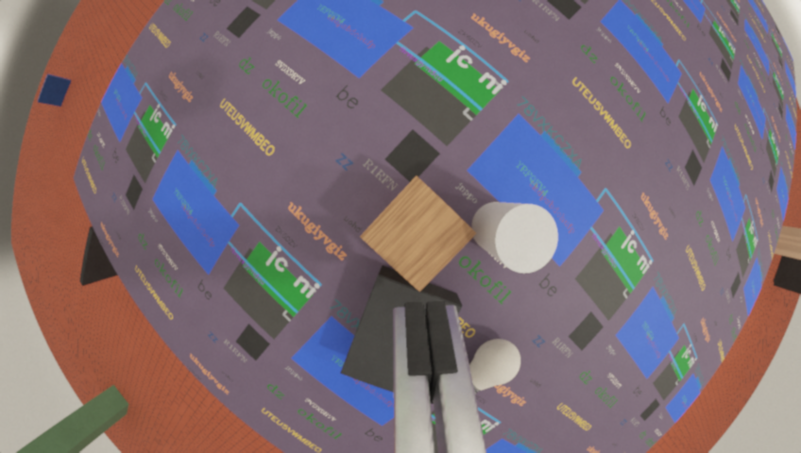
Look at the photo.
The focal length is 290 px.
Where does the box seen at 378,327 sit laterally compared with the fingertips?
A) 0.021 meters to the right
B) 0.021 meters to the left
B)
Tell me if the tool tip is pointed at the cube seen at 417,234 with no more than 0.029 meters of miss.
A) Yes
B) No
A)
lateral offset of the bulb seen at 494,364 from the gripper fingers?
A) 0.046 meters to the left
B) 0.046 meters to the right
B)
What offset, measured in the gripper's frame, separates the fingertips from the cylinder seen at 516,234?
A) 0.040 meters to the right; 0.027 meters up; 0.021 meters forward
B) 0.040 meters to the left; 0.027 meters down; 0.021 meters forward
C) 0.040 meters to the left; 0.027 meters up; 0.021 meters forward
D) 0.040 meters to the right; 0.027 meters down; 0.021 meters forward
A)
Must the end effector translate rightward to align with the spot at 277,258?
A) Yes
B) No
B)
